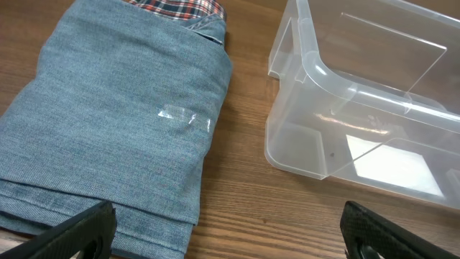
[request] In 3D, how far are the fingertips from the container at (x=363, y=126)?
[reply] Around 0.154 metres
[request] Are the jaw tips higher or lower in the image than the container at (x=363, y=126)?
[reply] Lower
